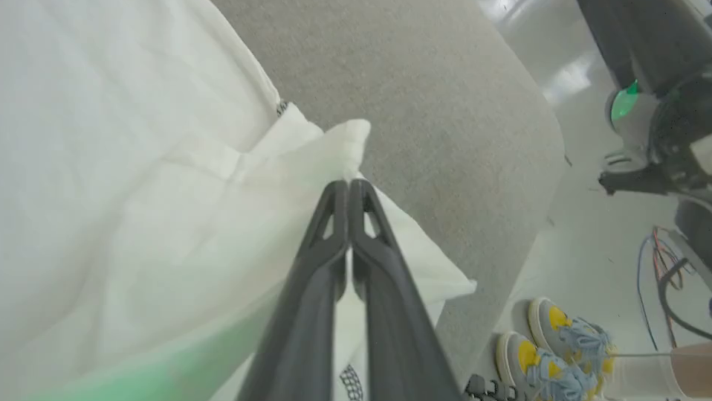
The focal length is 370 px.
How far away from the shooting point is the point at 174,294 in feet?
0.476

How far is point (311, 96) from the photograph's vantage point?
222 mm

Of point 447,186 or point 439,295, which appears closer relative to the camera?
point 439,295

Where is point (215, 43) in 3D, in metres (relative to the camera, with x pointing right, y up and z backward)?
(-0.077, 0.087, -0.191)

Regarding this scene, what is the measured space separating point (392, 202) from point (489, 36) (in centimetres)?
29.1

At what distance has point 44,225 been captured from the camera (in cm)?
12.4

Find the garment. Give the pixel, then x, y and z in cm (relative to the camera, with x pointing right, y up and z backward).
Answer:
[47,98], at (-12.5, 4.1, -13.5)

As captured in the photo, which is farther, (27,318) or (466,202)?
(466,202)

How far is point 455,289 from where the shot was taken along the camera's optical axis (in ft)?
0.791

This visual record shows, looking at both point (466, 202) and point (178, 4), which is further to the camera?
point (466, 202)

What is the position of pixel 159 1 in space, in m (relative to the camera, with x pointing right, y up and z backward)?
(-0.105, 0.106, -0.179)

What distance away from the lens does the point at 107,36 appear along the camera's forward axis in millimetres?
157

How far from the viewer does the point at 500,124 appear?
14.22 inches

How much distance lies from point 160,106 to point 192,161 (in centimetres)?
3.1

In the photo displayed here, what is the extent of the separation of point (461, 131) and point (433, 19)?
0.417ft

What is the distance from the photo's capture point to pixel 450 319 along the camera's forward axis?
247 millimetres

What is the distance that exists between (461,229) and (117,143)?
0.225m

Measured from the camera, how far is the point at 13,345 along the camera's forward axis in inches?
4.40
